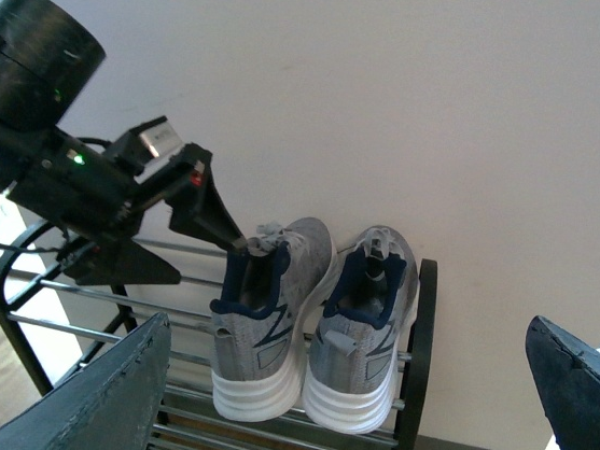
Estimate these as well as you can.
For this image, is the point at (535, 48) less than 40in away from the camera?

yes

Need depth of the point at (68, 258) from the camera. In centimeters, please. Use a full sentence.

Seen from the camera, the point at (68, 258) lies at a depth of 33.0cm.

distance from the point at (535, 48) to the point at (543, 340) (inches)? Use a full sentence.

The 3D distance between the point at (535, 48) and the point at (543, 340) comes to 16.6in.

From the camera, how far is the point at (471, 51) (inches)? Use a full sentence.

Measured from the camera, the point at (471, 51) is 17.0in away.

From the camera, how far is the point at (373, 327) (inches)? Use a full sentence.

Relative to the camera, the point at (373, 327) sits at a depth of 13.4in.

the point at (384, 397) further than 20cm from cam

yes

